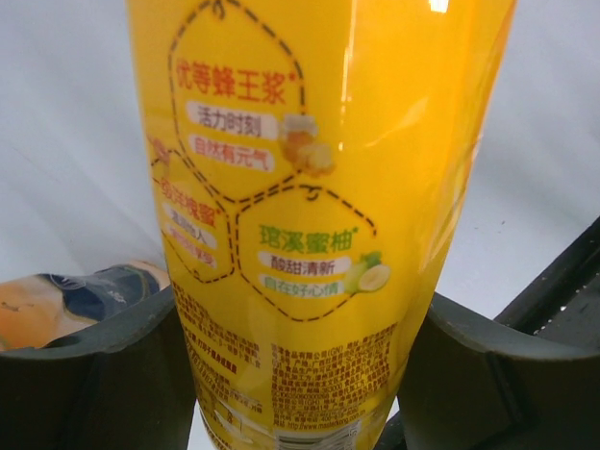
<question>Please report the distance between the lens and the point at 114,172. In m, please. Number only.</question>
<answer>0.329</answer>
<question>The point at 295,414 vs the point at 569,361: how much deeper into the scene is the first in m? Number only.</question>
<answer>0.038</answer>
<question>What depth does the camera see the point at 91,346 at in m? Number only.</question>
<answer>0.073</answer>
